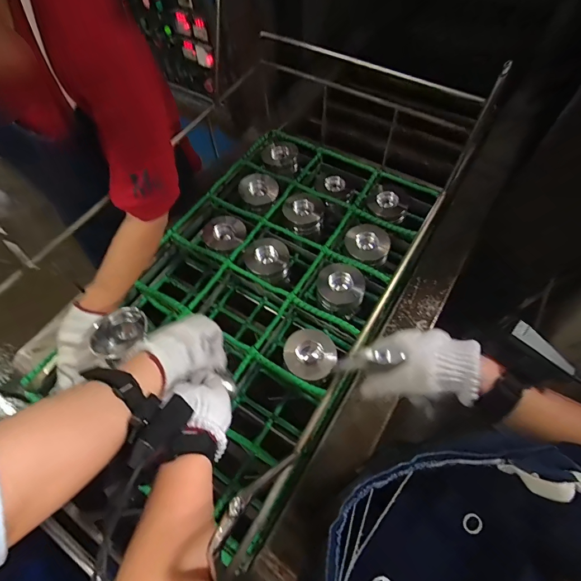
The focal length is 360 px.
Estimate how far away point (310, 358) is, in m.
0.640
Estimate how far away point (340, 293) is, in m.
0.701
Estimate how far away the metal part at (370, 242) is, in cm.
78.1
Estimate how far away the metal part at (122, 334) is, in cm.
59.7
